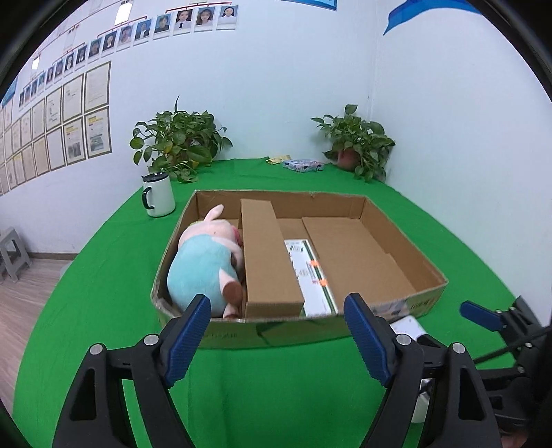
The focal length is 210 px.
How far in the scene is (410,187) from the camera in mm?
897

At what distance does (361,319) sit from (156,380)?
0.085 meters

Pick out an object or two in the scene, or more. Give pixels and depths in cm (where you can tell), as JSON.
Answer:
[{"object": "flat box", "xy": [311, 272]}, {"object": "small packet", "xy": [304, 165], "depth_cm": 103.5}, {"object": "long carton", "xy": [269, 255], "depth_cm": 30.0}, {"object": "plush pig", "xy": [204, 262]}, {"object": "mug", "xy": [159, 196], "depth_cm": 54.0}, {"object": "cardboard tray", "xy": [428, 265], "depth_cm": 34.3}]

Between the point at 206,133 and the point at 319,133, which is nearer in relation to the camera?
the point at 206,133

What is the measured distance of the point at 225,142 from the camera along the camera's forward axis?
1127 millimetres

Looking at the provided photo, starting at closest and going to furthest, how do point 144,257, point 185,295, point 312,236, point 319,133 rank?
point 185,295 → point 144,257 → point 312,236 → point 319,133

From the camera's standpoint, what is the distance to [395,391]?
1.74 inches

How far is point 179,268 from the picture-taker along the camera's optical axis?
0.256m

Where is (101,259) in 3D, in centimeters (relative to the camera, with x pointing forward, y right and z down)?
(36.9, -40.4, 4.9)

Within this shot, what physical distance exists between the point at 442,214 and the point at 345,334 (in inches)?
31.34

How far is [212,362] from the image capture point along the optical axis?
238mm

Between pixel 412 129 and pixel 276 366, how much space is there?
1132 mm

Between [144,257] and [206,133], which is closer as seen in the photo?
[144,257]

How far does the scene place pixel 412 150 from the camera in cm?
83.2

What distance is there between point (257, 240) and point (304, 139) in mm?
1108

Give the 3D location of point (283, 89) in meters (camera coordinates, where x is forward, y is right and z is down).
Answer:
(1.014, 0.040, -0.865)

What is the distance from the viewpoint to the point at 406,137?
0.853 m

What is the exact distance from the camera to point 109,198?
111.3cm
